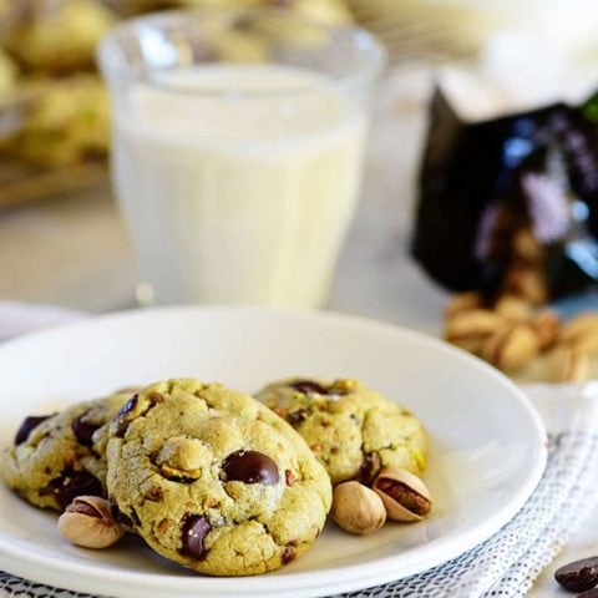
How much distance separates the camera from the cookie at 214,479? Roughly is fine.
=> 48 centimeters
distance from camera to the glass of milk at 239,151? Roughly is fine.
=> 69 centimeters
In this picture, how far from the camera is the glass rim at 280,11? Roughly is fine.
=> 78 centimeters
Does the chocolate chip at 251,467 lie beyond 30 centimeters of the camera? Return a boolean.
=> true
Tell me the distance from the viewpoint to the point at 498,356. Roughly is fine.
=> 68 centimeters
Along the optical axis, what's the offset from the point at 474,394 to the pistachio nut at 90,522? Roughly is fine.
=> -7 centimeters
